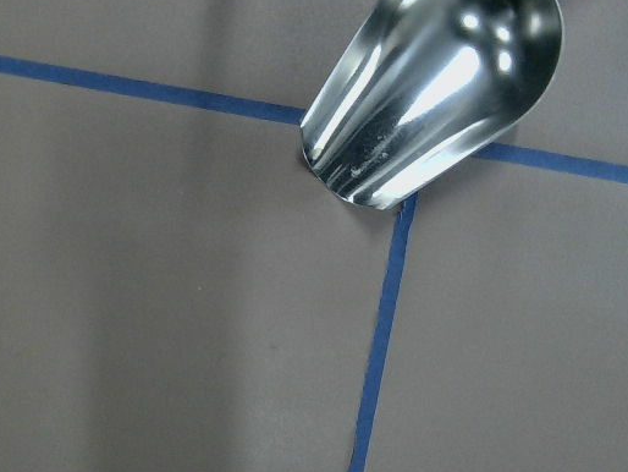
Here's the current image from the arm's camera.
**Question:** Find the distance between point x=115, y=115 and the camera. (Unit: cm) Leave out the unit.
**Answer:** 33.0

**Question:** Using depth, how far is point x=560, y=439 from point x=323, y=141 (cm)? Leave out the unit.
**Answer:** 22.9

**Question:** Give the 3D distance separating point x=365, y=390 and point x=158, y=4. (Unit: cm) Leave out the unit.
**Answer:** 26.0

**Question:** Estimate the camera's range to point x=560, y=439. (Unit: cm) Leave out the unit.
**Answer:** 34.8

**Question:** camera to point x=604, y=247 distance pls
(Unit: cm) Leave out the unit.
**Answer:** 34.1

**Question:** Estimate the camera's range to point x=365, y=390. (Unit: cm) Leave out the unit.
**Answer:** 34.3

